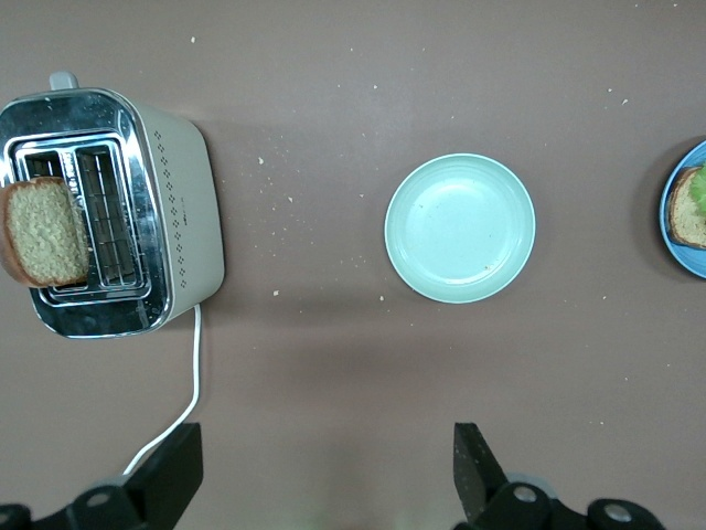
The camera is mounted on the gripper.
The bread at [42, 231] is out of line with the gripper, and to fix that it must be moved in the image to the right.
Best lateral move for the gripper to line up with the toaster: left.
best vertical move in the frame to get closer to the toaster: up
